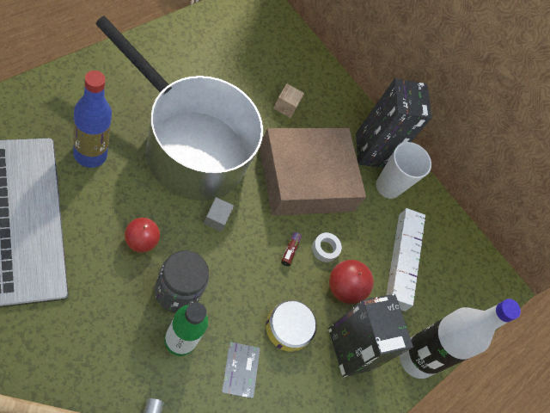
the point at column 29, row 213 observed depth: 1.1 meters
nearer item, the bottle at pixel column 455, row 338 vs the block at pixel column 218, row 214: The bottle
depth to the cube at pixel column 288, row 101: 1.4 meters
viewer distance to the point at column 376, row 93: 1.5 meters
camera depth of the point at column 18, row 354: 1.1 meters
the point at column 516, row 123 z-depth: 1.3 meters
